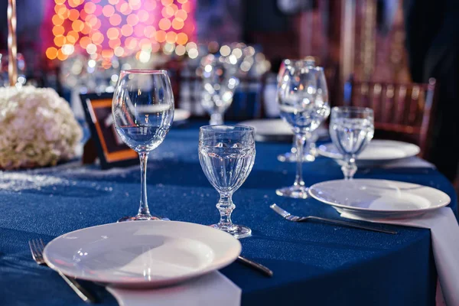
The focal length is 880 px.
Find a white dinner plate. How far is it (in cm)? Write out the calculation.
Location: (141, 253)
Opposite edges: (43, 256), (239, 249)
Size in pixels = sqrt((239 - 43)^2 + (256 - 249)^2) = 196 px
Real size: about 24.9 cm
Depth = focal length * real size / size in pixels = 880 * 24.9 / 196 = 111.8 cm
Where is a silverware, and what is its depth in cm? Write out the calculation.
Location: (330, 221)
Opposite edges: (271, 207), (396, 232)
Size in pixels = sqrt((396 - 271)^2 + (232 - 207)^2) = 127 px
Real size: about 19.5 cm
Depth = focal length * real size / size in pixels = 880 * 19.5 / 127 = 135.1 cm
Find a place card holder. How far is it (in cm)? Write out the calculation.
Location: (104, 134)
Opposite edges: (89, 93), (115, 166)
Size in pixels = sqrt((115 - 89)^2 + (166 - 93)^2) = 77 px
Real size: about 15.0 cm
Depth = focal length * real size / size in pixels = 880 * 15.0 / 77 = 171.4 cm
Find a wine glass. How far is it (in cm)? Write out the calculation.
Location: (142, 118)
Opposite edges: (142, 219), (144, 71)
Size in pixels = sqrt((144 - 142)^2 + (219 - 71)^2) = 148 px
Real size: about 21.4 cm
Depth = focal length * real size / size in pixels = 880 * 21.4 / 148 = 127.2 cm
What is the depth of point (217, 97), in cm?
213.7
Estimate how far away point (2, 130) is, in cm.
166.4
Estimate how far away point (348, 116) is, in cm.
153.6
